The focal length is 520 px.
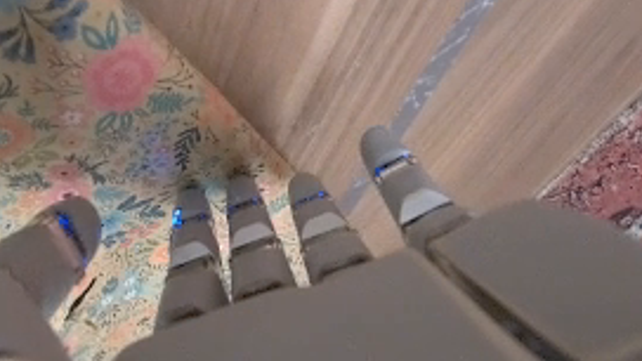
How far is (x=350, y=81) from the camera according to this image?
0.810ft

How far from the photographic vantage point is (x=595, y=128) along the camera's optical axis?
0.482 metres

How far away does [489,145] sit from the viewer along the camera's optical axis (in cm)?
39.3

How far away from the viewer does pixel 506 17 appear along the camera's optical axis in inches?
10.96

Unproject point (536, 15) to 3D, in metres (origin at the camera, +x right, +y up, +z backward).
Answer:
(0.101, 0.076, -0.294)

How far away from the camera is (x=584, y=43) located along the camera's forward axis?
1.149 ft

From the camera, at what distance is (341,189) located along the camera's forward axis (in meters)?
0.323

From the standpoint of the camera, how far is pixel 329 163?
0.293m

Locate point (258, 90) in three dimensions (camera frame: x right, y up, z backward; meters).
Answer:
(-0.027, 0.034, -0.215)

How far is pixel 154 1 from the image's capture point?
0.155 meters

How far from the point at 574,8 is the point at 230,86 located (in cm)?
19.8

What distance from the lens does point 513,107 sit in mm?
365

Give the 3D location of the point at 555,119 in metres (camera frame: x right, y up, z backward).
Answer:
(0.154, 0.040, -0.420)
